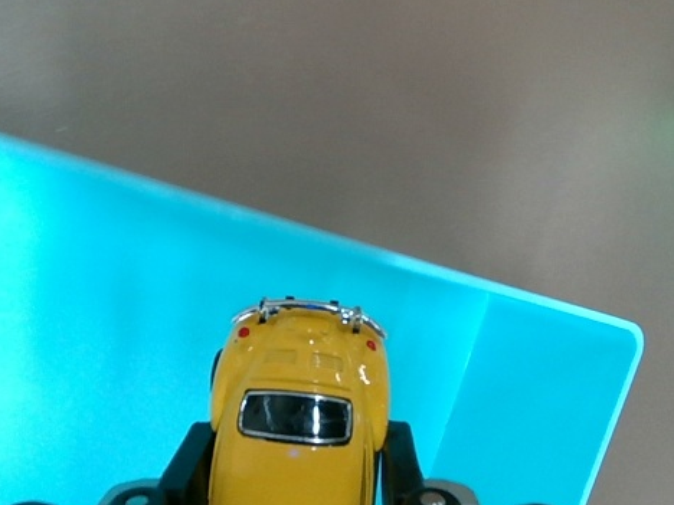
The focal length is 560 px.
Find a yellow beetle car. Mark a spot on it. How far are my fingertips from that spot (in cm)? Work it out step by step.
Where the fingertips would meet: at (299, 453), depth ≈ 16.4 cm
Yellow beetle car: at (298, 383), depth ≈ 13.9 cm
Ahead = object depth - fingertip depth = 13.9 - 16.4 = -2.5 cm
Right of the fingertips ≈ 0.2 cm
Down from the fingertips ≈ -2.7 cm
Straight-line distance = sqrt(ahead^2 + right^2 + down^2) = sqrt((-2.5)^2 + 0.2^2 + (-2.7)^2) = 3.7 cm
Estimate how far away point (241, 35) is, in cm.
25.7
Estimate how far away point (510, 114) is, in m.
0.327
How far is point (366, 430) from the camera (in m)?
0.140
